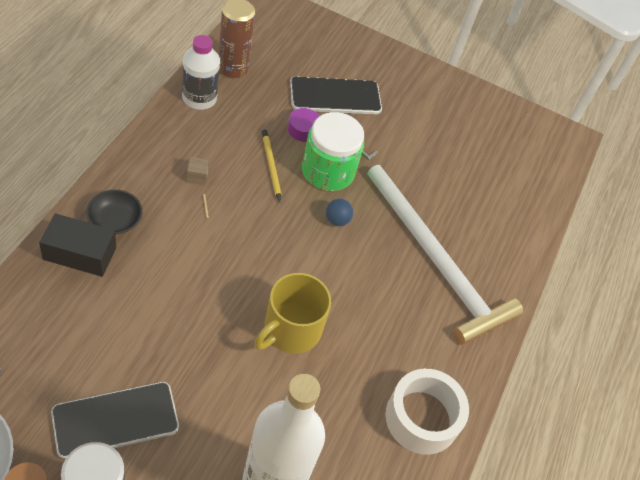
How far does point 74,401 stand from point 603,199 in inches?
66.65

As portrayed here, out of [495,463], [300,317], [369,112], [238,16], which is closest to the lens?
[300,317]

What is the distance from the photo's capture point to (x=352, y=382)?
115.1 cm

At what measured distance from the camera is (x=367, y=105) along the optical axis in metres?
1.44

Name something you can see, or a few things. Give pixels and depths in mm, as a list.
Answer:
- hammer [447, 266]: 1256 mm
- bottle [200, 74]: 1322 mm

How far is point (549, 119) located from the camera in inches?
59.12

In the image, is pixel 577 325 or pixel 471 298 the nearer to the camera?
pixel 471 298

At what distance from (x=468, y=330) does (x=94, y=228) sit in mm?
544

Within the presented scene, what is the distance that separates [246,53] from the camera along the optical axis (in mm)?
1397

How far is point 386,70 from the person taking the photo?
1508 millimetres

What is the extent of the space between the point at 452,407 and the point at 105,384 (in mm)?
458

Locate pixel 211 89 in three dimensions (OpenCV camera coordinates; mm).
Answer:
(-175, -242, 1359)

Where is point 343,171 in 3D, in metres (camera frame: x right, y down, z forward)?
(0.036, -0.105, 1.290)

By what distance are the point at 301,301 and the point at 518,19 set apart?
1829 millimetres

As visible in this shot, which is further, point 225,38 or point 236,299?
point 225,38

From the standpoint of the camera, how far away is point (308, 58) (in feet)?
4.90

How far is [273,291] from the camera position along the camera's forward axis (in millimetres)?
1120

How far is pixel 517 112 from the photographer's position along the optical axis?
59.02 inches
